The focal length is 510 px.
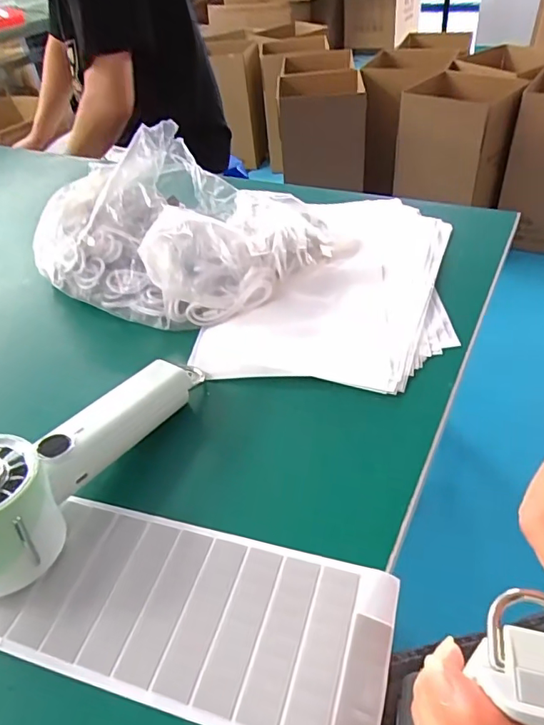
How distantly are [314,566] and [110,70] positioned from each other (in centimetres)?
105.3

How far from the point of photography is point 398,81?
1.77 meters

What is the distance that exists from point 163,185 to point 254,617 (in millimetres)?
468

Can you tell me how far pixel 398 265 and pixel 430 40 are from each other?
179.8cm

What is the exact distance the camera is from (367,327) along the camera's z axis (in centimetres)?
40.8

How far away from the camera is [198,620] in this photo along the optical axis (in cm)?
26.3

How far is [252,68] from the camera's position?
7.165 feet

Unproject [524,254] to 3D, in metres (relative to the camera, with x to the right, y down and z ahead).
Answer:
(0.838, -0.359, 1.692)

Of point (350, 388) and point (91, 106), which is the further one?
point (91, 106)

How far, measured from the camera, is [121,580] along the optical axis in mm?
283

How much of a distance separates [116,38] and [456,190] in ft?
4.50

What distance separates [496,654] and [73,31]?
1230mm

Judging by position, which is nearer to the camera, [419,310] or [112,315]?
[419,310]

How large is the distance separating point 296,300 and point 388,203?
0.19 meters

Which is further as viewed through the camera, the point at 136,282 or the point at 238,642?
the point at 136,282

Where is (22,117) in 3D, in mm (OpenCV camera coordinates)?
(-885, -870, 1808)

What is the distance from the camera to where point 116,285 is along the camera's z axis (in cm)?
44.3

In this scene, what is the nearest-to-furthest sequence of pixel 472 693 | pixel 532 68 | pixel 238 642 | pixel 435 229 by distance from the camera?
pixel 472 693 → pixel 238 642 → pixel 435 229 → pixel 532 68

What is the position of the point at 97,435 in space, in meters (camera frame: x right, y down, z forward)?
(-0.107, 0.045, 0.313)

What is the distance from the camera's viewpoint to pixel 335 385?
36.9 cm

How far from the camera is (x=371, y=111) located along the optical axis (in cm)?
177.6

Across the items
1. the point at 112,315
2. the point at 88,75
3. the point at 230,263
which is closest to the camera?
the point at 230,263

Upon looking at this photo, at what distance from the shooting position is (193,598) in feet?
0.89
